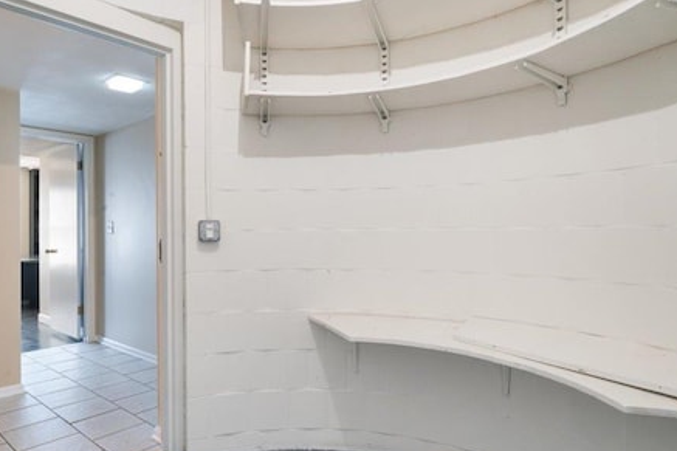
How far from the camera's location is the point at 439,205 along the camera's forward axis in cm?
210

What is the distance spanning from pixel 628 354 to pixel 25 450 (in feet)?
9.28

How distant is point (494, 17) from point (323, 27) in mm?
753

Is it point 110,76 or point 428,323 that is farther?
point 110,76

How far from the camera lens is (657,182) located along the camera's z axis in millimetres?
1560

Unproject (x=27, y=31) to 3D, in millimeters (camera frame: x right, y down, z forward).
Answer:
(-1650, -1024, 2167)

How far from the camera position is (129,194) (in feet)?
13.2

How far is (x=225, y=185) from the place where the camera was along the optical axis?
6.97 feet

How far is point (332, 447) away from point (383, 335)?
0.80m

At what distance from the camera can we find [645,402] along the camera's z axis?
1.19m

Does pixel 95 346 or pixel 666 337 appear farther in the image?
pixel 95 346

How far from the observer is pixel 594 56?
1.61 m

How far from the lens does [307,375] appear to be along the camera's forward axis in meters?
2.19

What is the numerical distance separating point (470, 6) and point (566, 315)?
4.34ft

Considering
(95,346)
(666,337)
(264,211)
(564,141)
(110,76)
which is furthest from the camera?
(95,346)

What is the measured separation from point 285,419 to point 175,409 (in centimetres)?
55

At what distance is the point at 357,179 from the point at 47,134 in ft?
11.7

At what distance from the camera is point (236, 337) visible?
2.13 meters

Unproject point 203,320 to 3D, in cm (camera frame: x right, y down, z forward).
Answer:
(-67, 47, 208)

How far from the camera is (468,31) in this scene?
6.56ft

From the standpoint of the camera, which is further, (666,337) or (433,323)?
(433,323)

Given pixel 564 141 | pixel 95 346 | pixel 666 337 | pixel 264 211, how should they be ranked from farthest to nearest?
pixel 95 346 > pixel 264 211 > pixel 564 141 > pixel 666 337

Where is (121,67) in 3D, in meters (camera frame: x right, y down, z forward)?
(-1.41, -1.03, 2.71)
